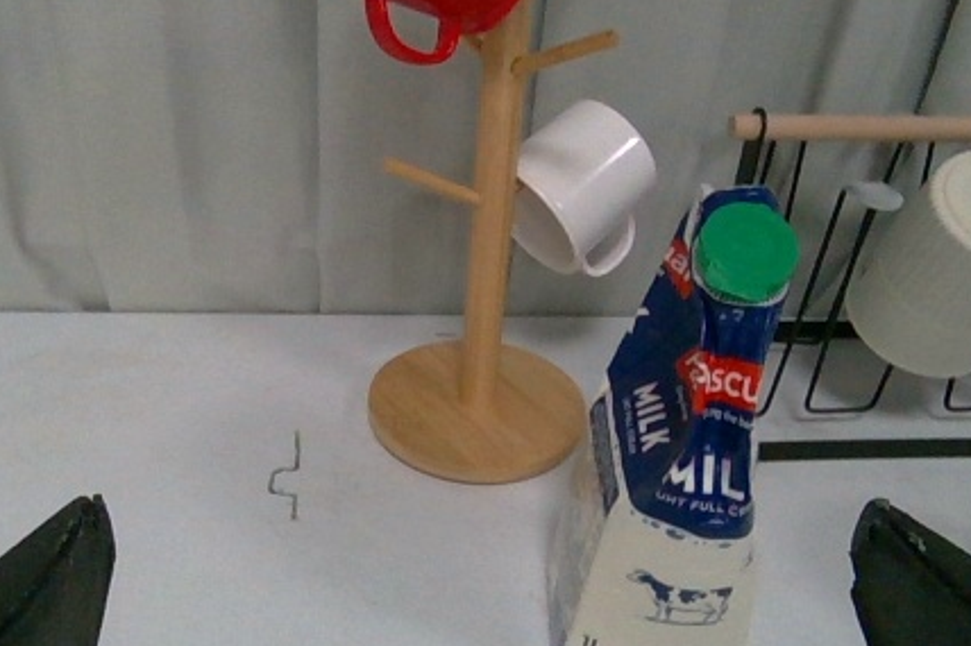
* **the green cap @ (742, 243) span across:** 1.2 inches.
* **which farther the green cap @ (742, 243) vs the cup @ (588, 166):** The cup.
